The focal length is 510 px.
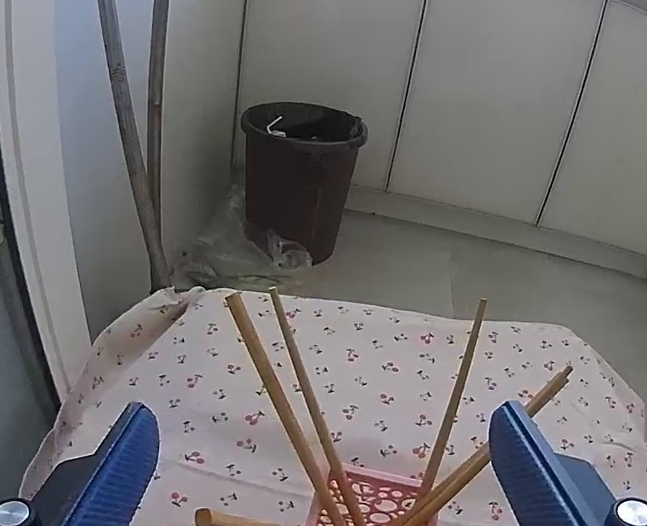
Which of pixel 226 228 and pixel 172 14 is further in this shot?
pixel 226 228

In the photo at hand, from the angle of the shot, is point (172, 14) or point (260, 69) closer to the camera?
point (172, 14)

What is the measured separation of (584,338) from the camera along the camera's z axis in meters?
1.038

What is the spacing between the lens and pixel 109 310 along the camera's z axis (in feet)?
2.364

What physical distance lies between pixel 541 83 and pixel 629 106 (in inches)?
9.36

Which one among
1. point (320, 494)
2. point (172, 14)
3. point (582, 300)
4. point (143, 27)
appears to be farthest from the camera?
point (582, 300)

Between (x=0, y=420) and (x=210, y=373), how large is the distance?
0.685 feet

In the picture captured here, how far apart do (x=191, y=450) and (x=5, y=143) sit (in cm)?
28.5

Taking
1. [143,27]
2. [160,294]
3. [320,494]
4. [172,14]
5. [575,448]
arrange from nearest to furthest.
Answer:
[320,494]
[575,448]
[160,294]
[143,27]
[172,14]

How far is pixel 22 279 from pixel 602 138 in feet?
3.966

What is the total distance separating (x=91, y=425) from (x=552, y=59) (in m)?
1.117

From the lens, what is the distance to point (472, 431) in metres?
0.451

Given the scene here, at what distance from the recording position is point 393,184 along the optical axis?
125.6cm

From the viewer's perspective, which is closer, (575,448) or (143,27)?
(575,448)

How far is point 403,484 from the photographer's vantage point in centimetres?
29.6

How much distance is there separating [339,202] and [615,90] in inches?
28.01

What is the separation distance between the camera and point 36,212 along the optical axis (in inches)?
13.68

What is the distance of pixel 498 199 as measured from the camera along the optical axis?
4.019ft

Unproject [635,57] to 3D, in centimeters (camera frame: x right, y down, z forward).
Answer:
(72.2, -48.3, 95.8)

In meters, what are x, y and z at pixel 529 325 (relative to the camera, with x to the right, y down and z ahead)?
(0.264, 0.079, 0.615)

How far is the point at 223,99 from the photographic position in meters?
1.095

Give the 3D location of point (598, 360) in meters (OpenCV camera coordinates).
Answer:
(0.346, 0.120, 0.569)

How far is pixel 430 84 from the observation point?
1.096m
